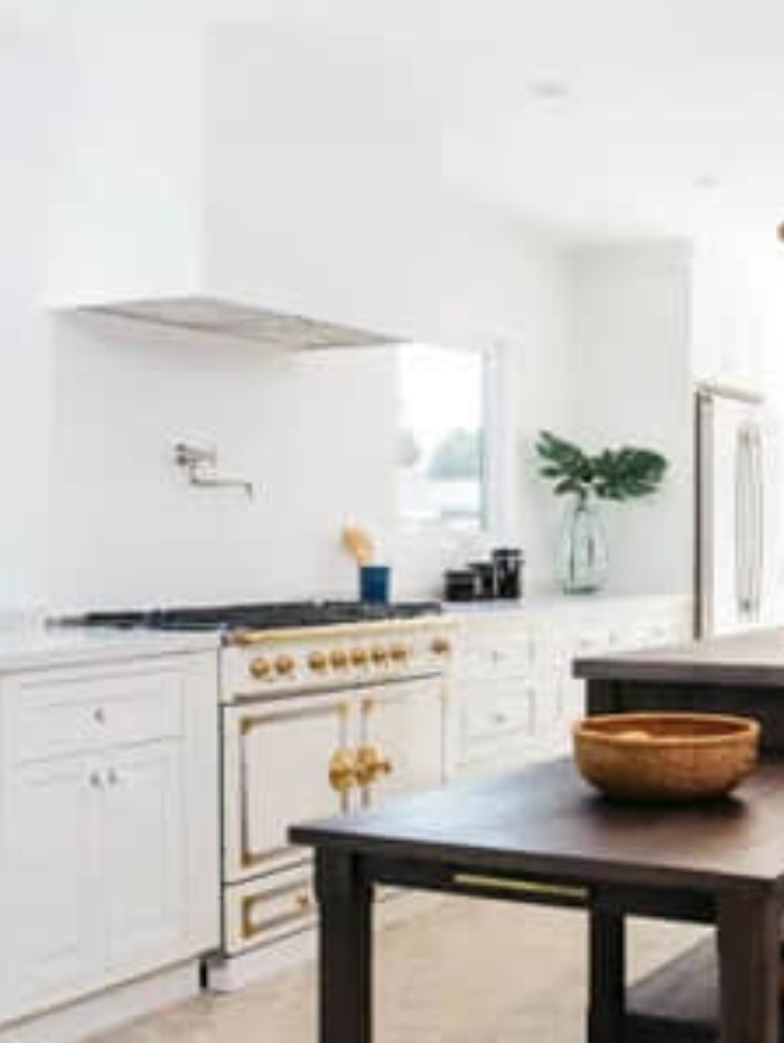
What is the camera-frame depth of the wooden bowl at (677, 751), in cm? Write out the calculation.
Edges: (571, 753), (759, 753)
Physical size parallel to the image plane ≈ 29.6 cm
Apparent size = 759 − 571 = 188 px
Focal length ≈ 1550 px
Depth = focal length × physical size ÷ apparent size = 1550 × 29.6 ÷ 188 = 244.0 cm
